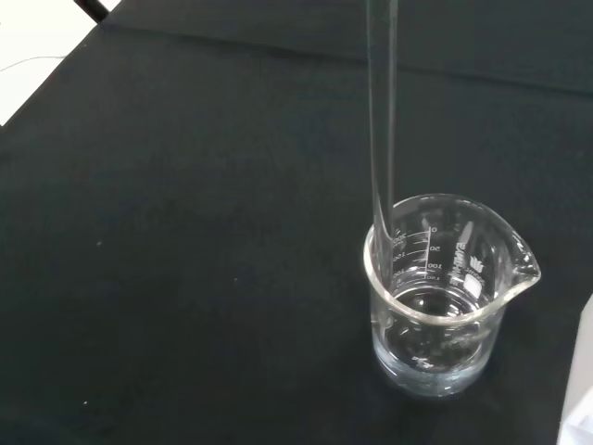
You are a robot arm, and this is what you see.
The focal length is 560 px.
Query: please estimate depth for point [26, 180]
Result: 0.444 m
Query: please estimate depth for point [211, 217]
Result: 0.400 m
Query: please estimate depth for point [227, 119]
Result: 0.460 m
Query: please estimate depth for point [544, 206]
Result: 0.374 m
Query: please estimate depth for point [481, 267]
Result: 0.285 m
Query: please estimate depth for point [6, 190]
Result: 0.439 m
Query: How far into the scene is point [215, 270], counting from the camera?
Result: 0.373 m
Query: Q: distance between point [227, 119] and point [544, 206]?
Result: 0.246 m
